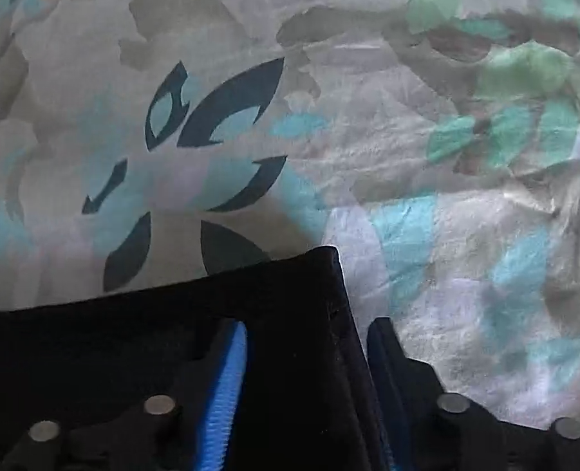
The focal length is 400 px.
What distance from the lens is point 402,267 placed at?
153mm

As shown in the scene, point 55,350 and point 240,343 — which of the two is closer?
point 240,343

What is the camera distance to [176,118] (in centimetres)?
17.9

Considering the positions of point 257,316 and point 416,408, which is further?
point 257,316

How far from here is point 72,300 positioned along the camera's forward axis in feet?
0.549

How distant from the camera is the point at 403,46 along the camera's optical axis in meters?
0.170

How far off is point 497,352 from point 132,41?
244 millimetres

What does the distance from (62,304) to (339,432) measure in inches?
5.33

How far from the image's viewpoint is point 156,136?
0.586ft

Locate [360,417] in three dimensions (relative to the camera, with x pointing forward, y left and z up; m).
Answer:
(0.125, -0.024, -0.063)

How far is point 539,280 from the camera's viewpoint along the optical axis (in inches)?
5.58

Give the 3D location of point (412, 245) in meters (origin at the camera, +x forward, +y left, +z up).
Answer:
(0.154, -0.049, -0.004)

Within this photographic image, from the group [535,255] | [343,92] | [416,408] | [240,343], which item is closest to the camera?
[416,408]

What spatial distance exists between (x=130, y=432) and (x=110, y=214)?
12.9 cm

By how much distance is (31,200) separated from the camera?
0.600 ft

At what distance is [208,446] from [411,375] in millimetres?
47

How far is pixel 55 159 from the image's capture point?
18.6cm

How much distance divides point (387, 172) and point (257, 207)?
5.6 cm

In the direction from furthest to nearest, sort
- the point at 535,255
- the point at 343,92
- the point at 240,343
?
the point at 343,92
the point at 535,255
the point at 240,343

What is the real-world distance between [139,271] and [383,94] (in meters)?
0.135

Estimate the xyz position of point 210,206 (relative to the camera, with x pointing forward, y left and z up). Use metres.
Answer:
(0.170, 0.034, 0.013)

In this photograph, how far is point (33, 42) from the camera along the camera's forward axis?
8.44 inches

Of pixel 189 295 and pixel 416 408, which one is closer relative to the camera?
pixel 416 408
